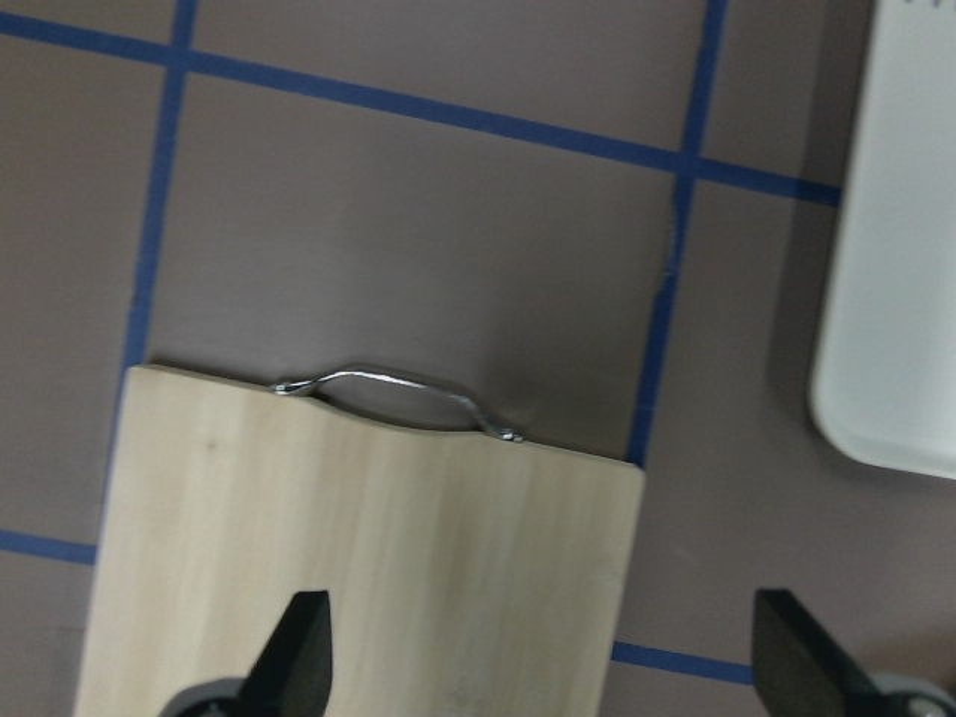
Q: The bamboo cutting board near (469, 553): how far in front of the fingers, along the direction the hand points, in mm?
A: 157 mm.
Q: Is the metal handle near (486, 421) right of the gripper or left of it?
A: Left.
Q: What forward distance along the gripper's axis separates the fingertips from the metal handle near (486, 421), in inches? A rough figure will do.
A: 7 in.
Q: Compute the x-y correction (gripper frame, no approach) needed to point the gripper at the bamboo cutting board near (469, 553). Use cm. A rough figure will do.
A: 2 cm left, then 5 cm down.
